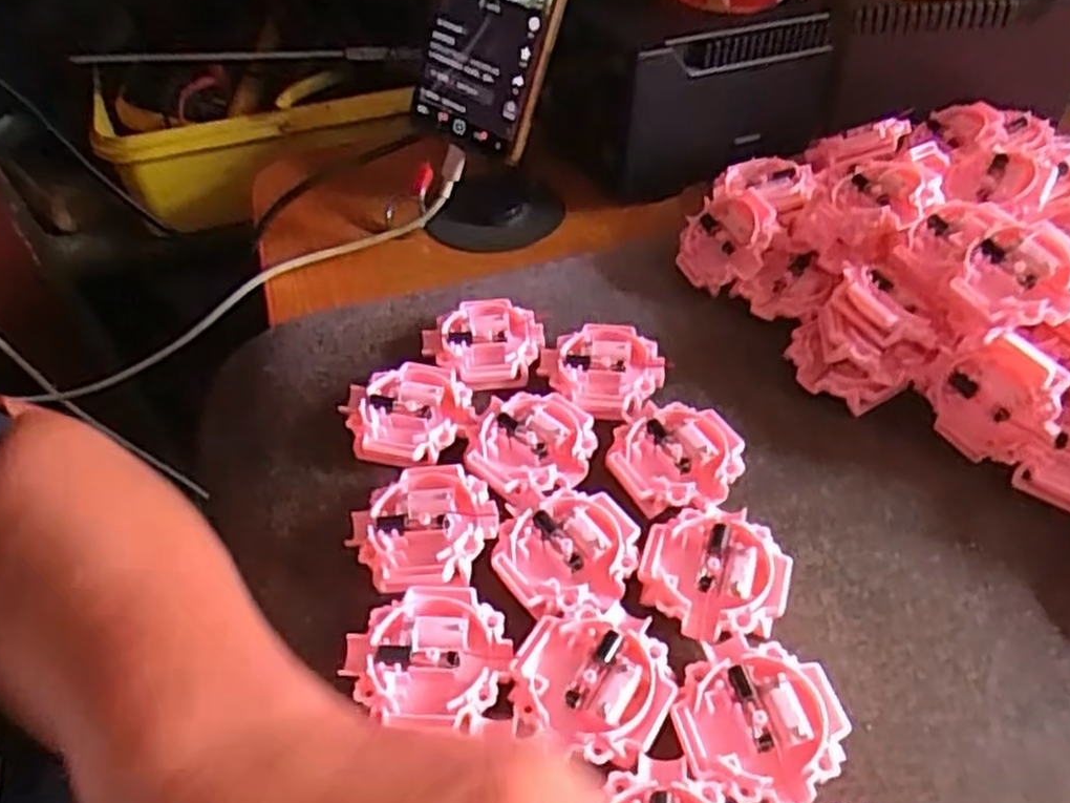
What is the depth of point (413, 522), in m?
0.301
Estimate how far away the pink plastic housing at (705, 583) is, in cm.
29.8
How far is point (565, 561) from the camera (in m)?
0.298
